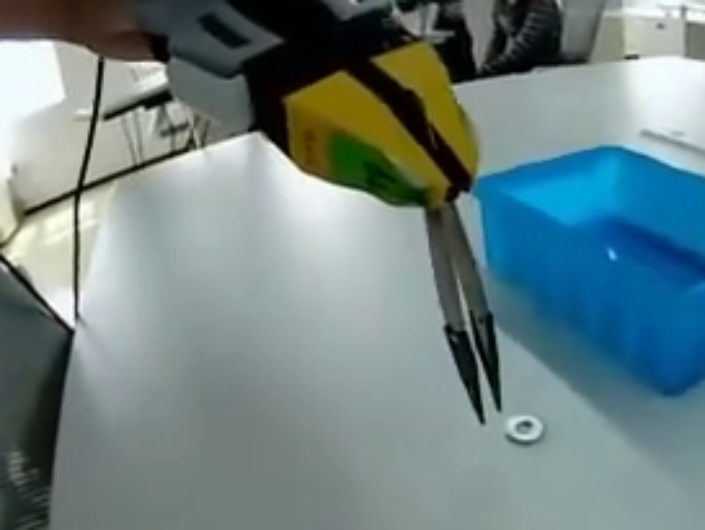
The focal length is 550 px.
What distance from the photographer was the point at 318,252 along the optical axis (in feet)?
1.273

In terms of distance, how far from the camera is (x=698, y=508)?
144 mm

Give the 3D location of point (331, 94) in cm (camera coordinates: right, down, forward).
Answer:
(-0.6, -4.6, 14.3)

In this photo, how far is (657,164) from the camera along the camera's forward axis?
11.71 inches

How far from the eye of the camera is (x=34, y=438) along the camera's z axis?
0.272m

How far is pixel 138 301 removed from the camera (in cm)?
38.5

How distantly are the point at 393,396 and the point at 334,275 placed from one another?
0.131m

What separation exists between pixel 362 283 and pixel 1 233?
422.8 centimetres

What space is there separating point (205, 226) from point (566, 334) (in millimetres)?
351

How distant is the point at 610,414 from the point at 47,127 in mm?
4760

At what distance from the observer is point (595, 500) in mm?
161

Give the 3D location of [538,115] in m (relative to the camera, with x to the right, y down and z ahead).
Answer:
(0.225, -0.192, 0.637)

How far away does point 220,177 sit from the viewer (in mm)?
644

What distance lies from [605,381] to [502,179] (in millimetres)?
142

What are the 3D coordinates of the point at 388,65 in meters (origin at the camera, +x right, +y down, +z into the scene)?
(0.009, -0.058, 0.152)

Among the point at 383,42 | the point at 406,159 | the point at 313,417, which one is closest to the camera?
the point at 406,159

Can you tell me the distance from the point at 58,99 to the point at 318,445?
182.94 inches

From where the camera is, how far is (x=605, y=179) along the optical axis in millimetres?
333

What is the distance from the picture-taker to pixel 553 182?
0.323 meters

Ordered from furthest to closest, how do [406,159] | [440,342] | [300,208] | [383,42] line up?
[300,208], [440,342], [383,42], [406,159]

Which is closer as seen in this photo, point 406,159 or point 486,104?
point 406,159

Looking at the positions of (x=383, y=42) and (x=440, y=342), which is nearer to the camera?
(x=383, y=42)

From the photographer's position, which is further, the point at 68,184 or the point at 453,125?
the point at 68,184
